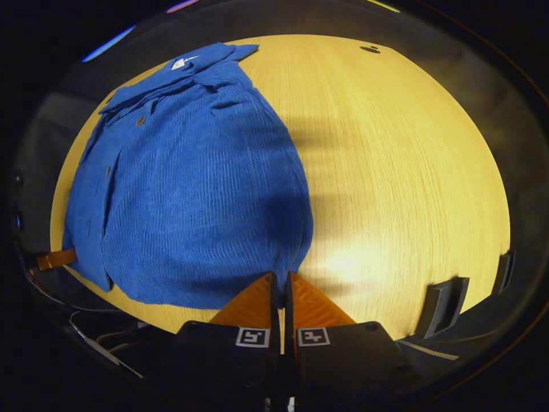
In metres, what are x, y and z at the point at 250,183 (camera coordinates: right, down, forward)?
(-0.020, -0.022, 0.156)

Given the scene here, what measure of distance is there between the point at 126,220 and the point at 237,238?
5.55 inches

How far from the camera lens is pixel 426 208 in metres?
0.141

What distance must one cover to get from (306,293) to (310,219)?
0.068 m

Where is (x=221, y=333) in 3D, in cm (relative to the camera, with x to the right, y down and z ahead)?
(-2.4, 6.3, 5.9)

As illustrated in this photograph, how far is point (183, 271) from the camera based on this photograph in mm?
145

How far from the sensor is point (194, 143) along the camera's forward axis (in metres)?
0.174

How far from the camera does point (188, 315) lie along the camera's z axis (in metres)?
0.147

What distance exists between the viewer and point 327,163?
16.7 centimetres

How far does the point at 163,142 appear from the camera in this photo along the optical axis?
180 millimetres

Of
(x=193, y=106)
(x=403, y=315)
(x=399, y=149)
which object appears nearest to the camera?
(x=403, y=315)

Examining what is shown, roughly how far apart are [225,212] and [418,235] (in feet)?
0.604

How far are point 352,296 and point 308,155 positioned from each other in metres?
0.157

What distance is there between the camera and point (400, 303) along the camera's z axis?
0.401ft

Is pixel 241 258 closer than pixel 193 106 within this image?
Yes

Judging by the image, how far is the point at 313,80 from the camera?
0.204 meters

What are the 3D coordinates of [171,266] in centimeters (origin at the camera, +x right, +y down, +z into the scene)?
(-10.0, 6.5, 14.7)

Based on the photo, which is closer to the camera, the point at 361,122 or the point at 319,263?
the point at 319,263

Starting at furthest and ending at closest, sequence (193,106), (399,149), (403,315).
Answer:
1. (193,106)
2. (399,149)
3. (403,315)

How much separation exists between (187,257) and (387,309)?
197mm

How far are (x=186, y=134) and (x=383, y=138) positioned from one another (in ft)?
0.734

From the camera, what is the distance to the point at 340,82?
0.199m
